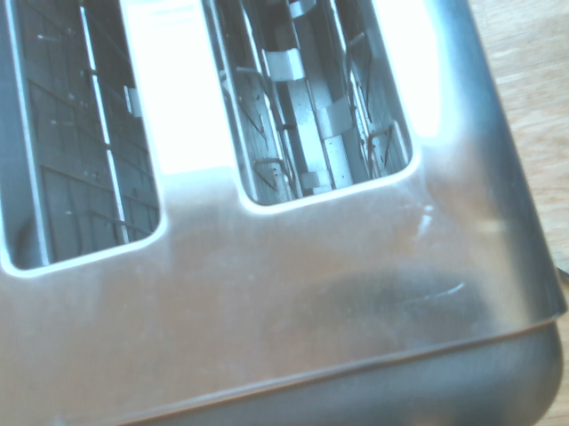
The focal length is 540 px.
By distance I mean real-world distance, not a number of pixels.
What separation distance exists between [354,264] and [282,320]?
0.77 inches

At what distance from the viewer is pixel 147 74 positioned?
12.9 cm

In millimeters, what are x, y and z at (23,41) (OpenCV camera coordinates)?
(-75, -48, 155)

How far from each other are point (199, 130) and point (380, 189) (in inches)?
1.73

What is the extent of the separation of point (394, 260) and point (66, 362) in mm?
75

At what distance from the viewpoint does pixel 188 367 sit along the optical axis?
115mm

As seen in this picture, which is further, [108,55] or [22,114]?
[108,55]

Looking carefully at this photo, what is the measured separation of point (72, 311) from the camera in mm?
121

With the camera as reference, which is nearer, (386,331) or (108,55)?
(386,331)

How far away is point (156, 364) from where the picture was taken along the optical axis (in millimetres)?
116

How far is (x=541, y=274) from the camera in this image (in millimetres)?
118

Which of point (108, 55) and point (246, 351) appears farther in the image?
point (108, 55)

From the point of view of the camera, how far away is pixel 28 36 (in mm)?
157

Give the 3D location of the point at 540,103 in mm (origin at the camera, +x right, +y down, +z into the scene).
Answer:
(135, -56, 289)

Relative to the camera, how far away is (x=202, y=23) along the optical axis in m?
0.130

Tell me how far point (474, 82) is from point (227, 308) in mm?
78

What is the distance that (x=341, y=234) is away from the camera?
0.117m

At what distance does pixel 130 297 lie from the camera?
0.393 ft

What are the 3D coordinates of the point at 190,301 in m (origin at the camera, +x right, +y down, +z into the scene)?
(-0.021, 0.020, 0.118)

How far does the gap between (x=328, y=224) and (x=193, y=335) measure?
0.124ft

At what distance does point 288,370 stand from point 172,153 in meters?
0.055
